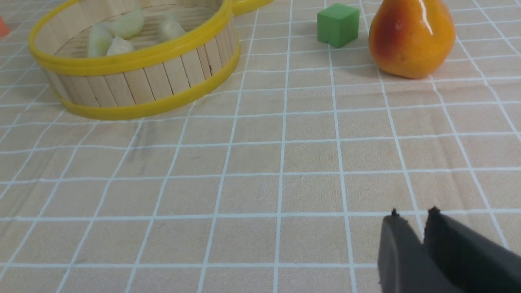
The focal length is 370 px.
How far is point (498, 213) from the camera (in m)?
0.252
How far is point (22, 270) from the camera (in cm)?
26.5
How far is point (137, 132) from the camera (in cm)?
36.5
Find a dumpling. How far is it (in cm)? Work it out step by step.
Position in the image: (171, 31)
Endpoints: (158, 32), (176, 22)
Span in the image = sqrt((176 - 158)^2 + (32 - 22)^2) = 21 px
Actual span: about 2.4 cm
Distance = focal length * actual span / span in the image = 370 * 2.4 / 21 = 42.3 cm
